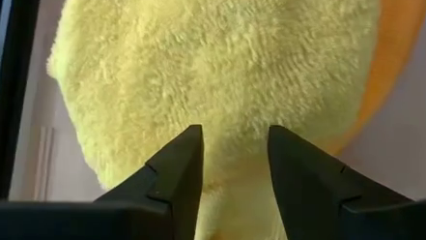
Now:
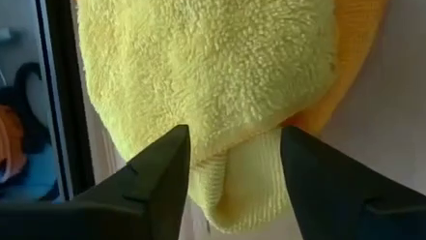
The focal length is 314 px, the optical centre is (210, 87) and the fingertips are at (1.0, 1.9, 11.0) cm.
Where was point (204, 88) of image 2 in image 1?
[235, 105]
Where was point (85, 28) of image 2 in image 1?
[79, 4]
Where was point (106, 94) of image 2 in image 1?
[89, 85]
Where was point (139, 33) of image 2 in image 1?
[161, 27]
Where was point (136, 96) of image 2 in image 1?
[135, 96]
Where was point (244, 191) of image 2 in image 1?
[241, 228]
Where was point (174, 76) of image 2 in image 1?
[196, 84]
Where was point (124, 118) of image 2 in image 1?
[110, 118]
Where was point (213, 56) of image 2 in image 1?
[256, 73]
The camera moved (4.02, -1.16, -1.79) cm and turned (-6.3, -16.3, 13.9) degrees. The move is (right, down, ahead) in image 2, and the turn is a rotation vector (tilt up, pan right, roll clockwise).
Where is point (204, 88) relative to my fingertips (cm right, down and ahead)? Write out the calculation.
In image 1: (235, 105)
Lens distortion: small
With the camera's turn undone = (235, 105) rotated by (6.3, 16.3, -13.9) degrees = (328, 52)
Parallax in x = 328 - 204 = 124 px
Pixels from centre = 328 - 210 = 118 px
Depth = (focal length * move right - pixels from centre * move ahead) / parallax = (314 * 4.02 - 118 * (-1.79)) / 124 = (1262.28 - (-211.22)) / 124 = 1473.5 / 124 = 11.9 cm
Right of the camera = (x - centre x) * depth / focal length = (204 - 210) * 11.9 / 314 = -0.2 cm
Down from the camera = (y - centre y) * depth / focal length = (88 - 87) * 11.9 / 314 = 0.0 cm
From the fingertips = (right, down, depth) - fingertips = (-0.2, 0.0, 11.9) - (1.0, 1.9, 11.0) = (-1.2, -1.9, 0.9) cm
Between the fingers? no
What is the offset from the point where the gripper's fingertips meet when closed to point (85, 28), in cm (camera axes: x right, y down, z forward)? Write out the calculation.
In image 1: (79, 4)
Lens distortion: small
With the camera's turn undone = (79, 4) rotated by (6.3, 16.3, -13.9) degrees = (153, -3)
Parallax in x = 153 - 85 = 68 px
Pixels from centre = 153 - 210 = -57 px
Depth = (focal length * move right - pixels from centre * move ahead) / parallax = (314 * 4.02 - (-57) * (-1.79)) / 68 = (1262.28 - 102.03) / 68 = 1160.25 / 68 = 17.1 cm
Right of the camera = (x - centre x) * depth / focal length = (85 - 210) * 17.1 / 314 = -6.8 cm
Down from the camera = (y - centre y) * depth / focal length = (28 - 87) * 17.1 / 314 = -3.2 cm
From the fingertips = (right, down, depth) - fingertips = (-6.8, -3.2, 17.1) - (1.0, 1.9, 11.0) = (-7.8, -5.1, 6.1) cm
Between the fingers? no
